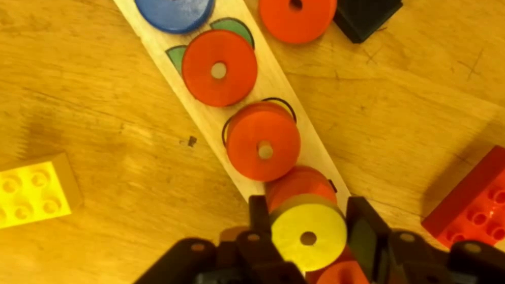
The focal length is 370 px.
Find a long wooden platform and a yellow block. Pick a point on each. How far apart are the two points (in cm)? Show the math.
Long wooden platform: at (267, 73), depth ~ 19.2 cm
Yellow block: at (11, 195), depth ~ 19.9 cm
Offset across the image ~ 15.0 cm
Depth offset = 19.9 - 19.2 = 0.7 cm
Total distance = sqrt(offset across the image**2 + depth offset**2) = sqrt(15.0**2 + 0.7**2) = 15.0 cm
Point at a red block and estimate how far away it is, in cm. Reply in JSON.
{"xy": [488, 200], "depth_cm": 20.7}
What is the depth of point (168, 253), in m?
0.115
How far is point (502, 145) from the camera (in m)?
0.217
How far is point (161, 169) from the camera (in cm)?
21.9
